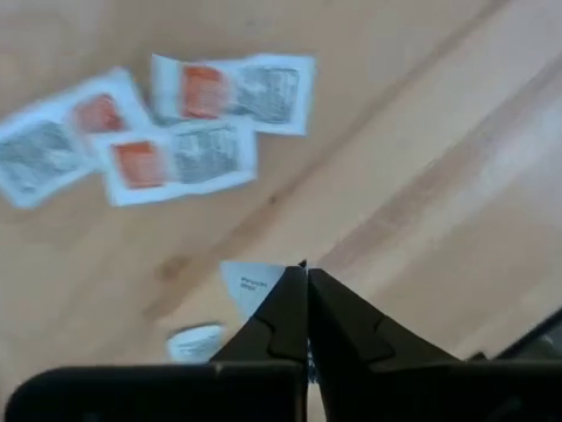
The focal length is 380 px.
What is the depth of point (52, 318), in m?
0.173
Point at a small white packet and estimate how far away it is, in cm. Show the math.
Pixel: (32, 151)
Opposite edges: (44, 100), (80, 178)
Size in the image = sqrt((80 - 44)**2 + (178 - 100)**2) = 86 px
True size ~ 3.0 cm
Distance from the camera = focal length * true size / size in the image = 380 * 3.0 / 86 = 13.3 cm
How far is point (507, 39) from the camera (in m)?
0.168
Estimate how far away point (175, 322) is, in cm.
19.2
